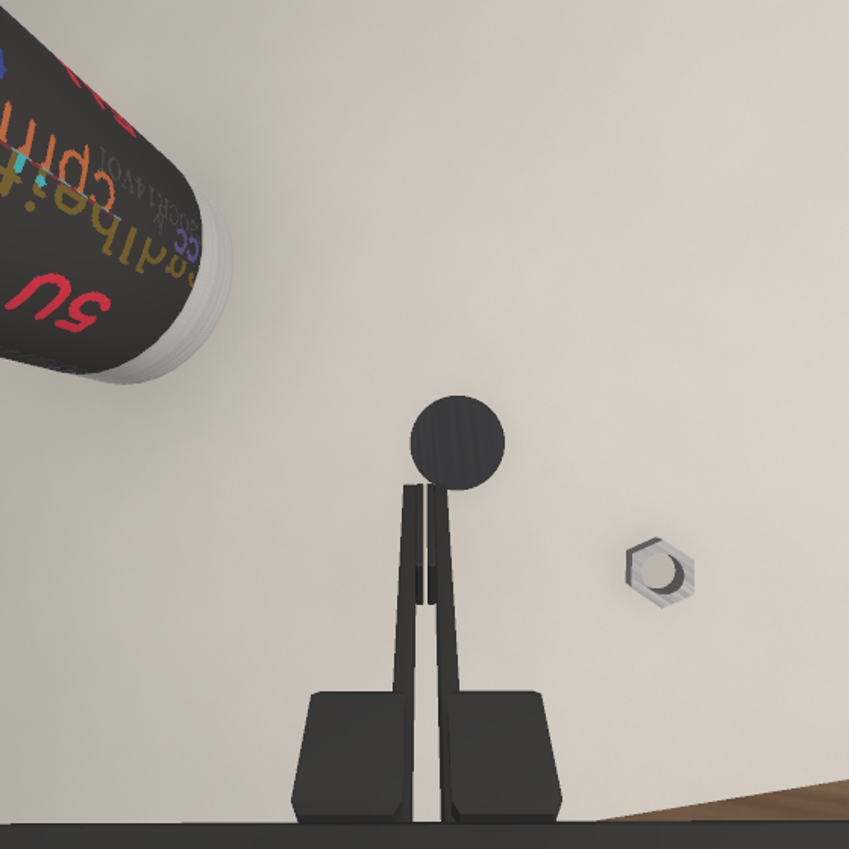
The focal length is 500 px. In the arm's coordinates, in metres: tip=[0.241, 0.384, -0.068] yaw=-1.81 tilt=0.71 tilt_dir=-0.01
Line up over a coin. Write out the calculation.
Coin: at (457, 443)
Where the gripper would land if lowered vertically: (433, 501)
Error right in the image ≈ 0.007 m
Error up in the image ≈ 0.014 m
Image right, in the arm's axes = (cos(yaw), sin(yaw)) = (cos(-1.81), sin(-1.81)) = (-0.237, -0.972)
Image up, in the arm's axes = (-sin(yaw), cos(yaw)) = (0.972, -0.237)
Move = error right × image right + error up × image up = 0.007 × (-0.237, -0.972) + 0.014 × (0.972, -0.237) = (0.012, -0.010) m
Goal = tip + move = (0.241, 0.384) + (0.012, -0.010) = (0.253, 0.374) m
Length of the move = √(0.012² + (-0.010)²) = 0.016 m
Lined up to begin with (within 0.02 m)? 0.016 < 0.02, so yes
